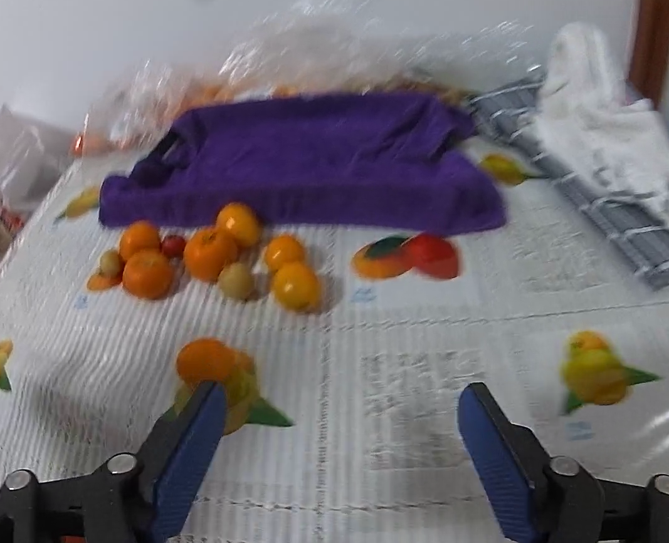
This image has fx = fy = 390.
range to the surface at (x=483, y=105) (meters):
0.413
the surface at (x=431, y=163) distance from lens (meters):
0.364
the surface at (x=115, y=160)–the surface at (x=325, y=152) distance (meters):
0.314
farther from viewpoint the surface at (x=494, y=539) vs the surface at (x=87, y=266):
surface at (x=87, y=266)
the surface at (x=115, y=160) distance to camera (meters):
0.473
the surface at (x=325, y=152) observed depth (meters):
0.402
